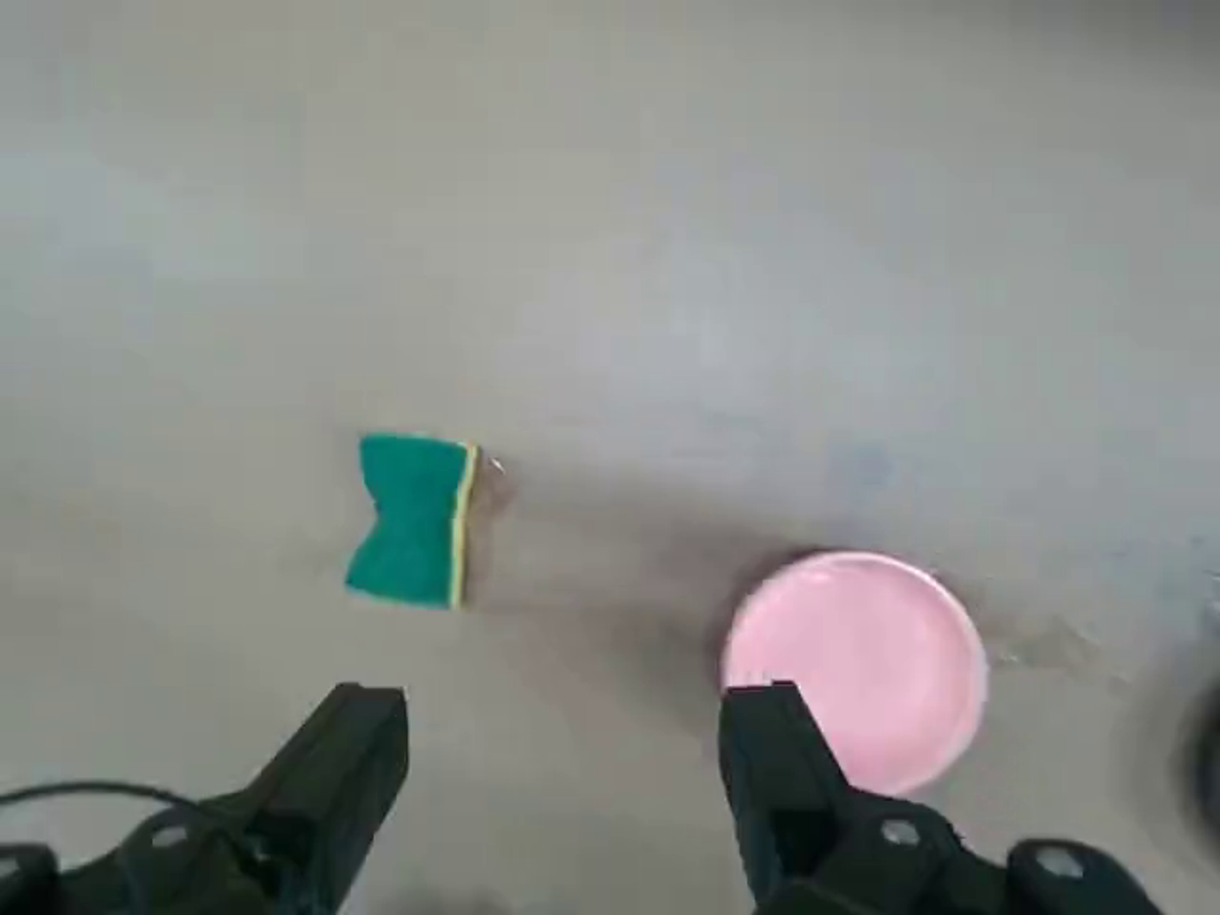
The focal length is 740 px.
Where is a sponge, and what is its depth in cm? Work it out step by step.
Pixel: (408, 561)
Endpoints: (402, 600), (420, 437)
Span in pixels = √((420 − 402)² + (600 − 437)²) = 164 px
Real span ≈ 10.6 cm
Depth = focal length × real span ÷ span in pixels = 740 × 10.6 ÷ 164 = 47.8 cm
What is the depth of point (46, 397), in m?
0.50
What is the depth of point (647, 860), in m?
0.47
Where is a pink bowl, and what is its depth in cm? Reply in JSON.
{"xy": [883, 652], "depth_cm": 43.4}
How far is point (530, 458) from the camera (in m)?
0.47
